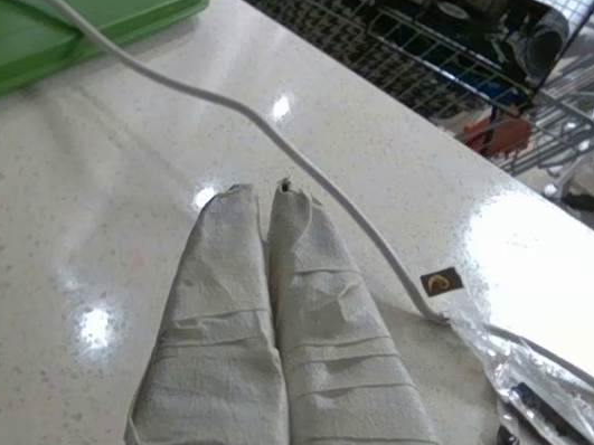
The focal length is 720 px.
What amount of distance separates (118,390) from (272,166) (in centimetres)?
23.5

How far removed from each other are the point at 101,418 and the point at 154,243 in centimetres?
12.8

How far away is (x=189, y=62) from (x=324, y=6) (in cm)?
57.4

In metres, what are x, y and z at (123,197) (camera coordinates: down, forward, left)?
(-0.016, 0.453, 0.112)

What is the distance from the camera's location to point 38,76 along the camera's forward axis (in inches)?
18.72

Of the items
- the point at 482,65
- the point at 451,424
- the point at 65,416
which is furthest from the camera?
the point at 482,65

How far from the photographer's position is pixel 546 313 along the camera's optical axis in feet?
1.899

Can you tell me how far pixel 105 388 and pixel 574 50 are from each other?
936 millimetres

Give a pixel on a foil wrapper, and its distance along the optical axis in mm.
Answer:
(580, 426), 505 mm

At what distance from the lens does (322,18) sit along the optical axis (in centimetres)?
112.1

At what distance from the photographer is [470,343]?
50.6 cm

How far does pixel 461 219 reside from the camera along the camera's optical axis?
0.611m

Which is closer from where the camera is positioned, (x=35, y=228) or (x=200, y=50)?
(x=35, y=228)

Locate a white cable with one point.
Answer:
(257, 119)

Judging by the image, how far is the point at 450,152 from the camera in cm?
67.7

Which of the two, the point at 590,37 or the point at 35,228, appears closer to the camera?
the point at 35,228

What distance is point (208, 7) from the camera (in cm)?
65.6

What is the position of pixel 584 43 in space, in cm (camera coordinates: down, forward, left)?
(-25.3, 110.4, -40.0)

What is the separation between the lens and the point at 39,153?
0.444m
